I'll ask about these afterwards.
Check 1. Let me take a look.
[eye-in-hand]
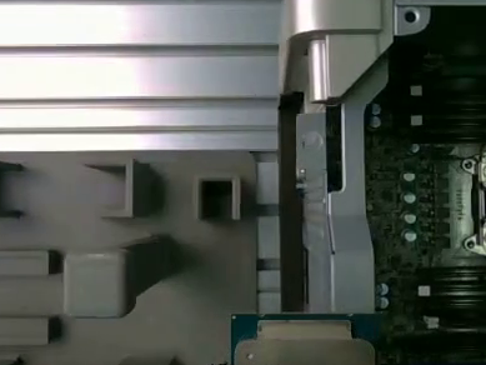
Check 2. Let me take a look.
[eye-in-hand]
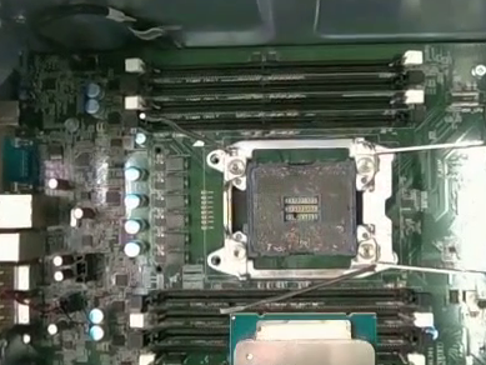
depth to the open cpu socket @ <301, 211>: 26.8 cm
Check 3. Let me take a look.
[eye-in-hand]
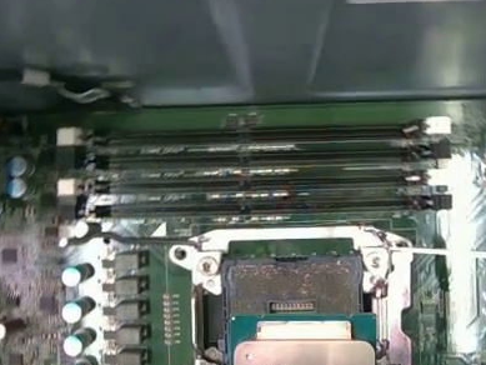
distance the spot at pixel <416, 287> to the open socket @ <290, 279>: 5.4 cm
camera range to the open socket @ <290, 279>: 20.6 cm
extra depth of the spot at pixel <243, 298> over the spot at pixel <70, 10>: 8.9 cm
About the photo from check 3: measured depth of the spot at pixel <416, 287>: 20.6 cm
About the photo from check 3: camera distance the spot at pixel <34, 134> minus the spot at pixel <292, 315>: 6.6 cm
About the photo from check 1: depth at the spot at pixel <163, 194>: 36.4 cm
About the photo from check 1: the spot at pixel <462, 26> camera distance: 22.6 cm
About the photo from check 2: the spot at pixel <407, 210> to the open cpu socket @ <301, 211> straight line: 5.8 cm
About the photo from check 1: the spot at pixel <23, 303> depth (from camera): 36.2 cm
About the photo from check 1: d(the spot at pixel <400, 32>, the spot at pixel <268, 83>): 17.7 cm
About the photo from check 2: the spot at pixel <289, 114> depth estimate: 27.3 cm
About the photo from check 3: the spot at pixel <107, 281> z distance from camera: 21.5 cm
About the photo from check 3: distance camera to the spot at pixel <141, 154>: 21.5 cm
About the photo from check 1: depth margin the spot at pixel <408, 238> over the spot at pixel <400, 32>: 13.3 cm
